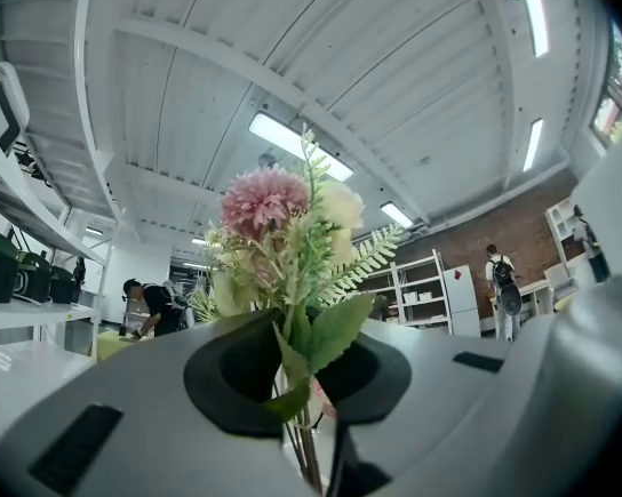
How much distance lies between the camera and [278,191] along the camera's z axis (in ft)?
0.321

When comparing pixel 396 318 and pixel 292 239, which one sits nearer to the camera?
pixel 292 239

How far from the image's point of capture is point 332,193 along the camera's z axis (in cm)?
11.1

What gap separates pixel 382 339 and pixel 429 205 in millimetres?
4276

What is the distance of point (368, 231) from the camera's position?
447.2 centimetres

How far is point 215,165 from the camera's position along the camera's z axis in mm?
1869

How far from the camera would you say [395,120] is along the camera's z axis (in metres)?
1.500

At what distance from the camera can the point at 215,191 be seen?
2376 mm

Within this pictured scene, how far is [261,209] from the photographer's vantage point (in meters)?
0.094

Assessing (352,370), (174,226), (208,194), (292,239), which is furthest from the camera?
(174,226)

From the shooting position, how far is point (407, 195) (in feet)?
9.133

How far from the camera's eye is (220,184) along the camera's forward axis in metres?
2.241

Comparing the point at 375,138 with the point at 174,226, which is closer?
the point at 375,138

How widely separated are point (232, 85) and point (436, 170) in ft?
9.925

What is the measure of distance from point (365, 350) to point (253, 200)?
0.095 meters

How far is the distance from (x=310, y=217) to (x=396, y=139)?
2354 mm

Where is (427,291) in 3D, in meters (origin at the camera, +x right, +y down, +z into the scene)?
(2.671, 1.049, 3.652)

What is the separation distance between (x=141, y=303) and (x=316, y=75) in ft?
18.671

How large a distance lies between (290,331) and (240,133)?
2.031 metres

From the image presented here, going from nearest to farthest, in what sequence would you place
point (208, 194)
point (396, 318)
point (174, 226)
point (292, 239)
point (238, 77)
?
1. point (292, 239)
2. point (238, 77)
3. point (208, 194)
4. point (174, 226)
5. point (396, 318)

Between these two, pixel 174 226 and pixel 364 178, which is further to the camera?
pixel 174 226

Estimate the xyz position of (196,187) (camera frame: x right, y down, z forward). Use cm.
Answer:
(-174.9, -89.6, 218.1)

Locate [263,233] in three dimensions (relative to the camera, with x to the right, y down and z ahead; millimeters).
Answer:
(-28, -8, 98)
